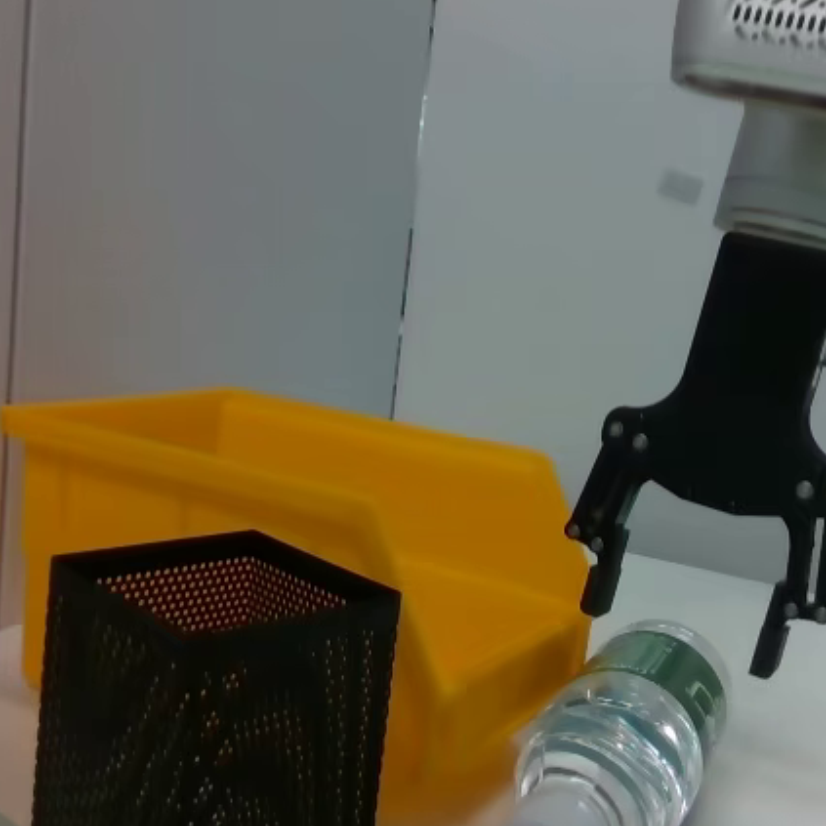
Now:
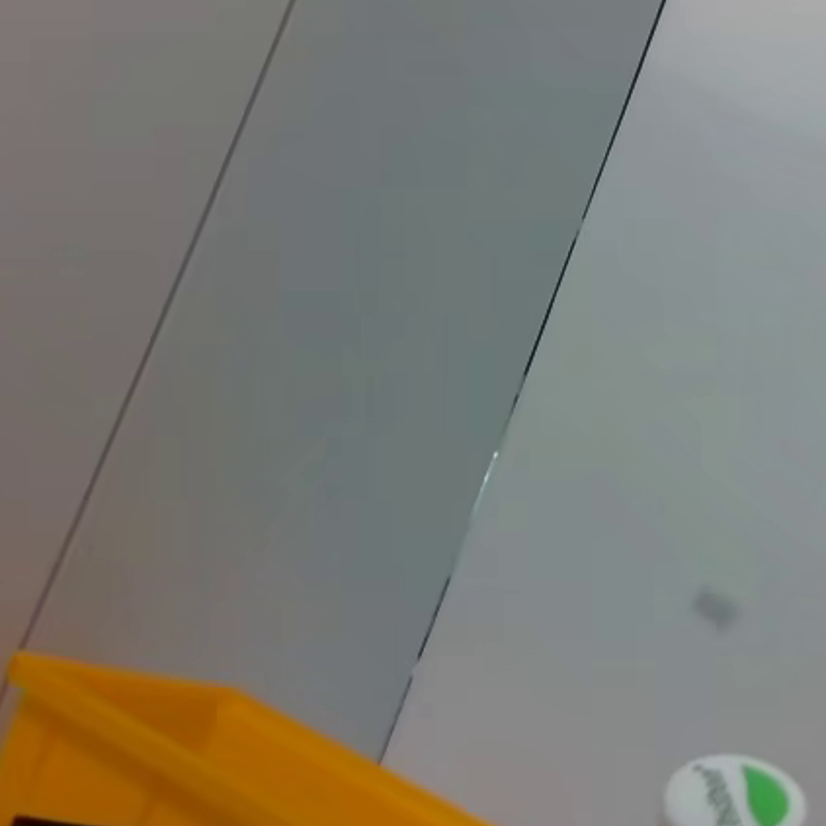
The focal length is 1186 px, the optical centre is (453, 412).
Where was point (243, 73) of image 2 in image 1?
out of view
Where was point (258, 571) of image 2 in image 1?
[219, 268]
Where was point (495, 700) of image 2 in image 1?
[486, 334]
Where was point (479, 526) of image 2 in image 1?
[428, 168]
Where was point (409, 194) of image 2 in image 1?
out of view
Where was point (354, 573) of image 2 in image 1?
[315, 247]
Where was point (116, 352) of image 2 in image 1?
out of view
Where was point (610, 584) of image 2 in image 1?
[572, 193]
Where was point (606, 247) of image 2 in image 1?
out of view
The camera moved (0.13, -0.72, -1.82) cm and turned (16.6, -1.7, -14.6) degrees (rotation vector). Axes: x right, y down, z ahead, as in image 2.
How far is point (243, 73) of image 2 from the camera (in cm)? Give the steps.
Match in image 1: out of view, so can't triangulate
Depth ~ 59.2 cm
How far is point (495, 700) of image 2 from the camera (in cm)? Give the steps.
Match in image 1: (486, 334)
Lens distortion: small
Corrected for the turn = (486, 334) rotated by (-16.6, 1.7, 14.6) degrees = (497, 694)
Parallax in y = 694 - 700 = -6 px, too small to triangulate
Depth ~ 90.7 cm
